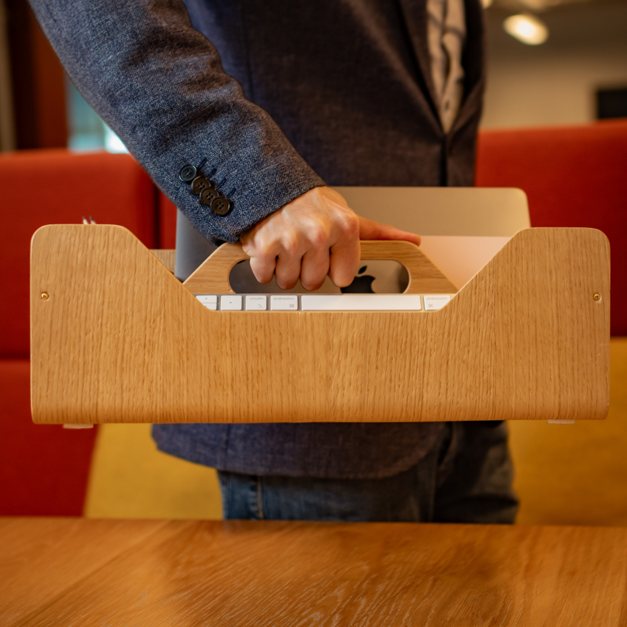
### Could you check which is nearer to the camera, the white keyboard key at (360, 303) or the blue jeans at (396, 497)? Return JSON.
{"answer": "white keyboard key"}

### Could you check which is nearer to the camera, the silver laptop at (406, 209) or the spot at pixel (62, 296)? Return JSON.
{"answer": "spot at pixel (62, 296)"}

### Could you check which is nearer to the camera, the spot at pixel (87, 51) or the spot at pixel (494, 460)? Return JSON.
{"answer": "spot at pixel (87, 51)"}

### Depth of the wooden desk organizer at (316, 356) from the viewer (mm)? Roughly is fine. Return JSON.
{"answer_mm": 527}

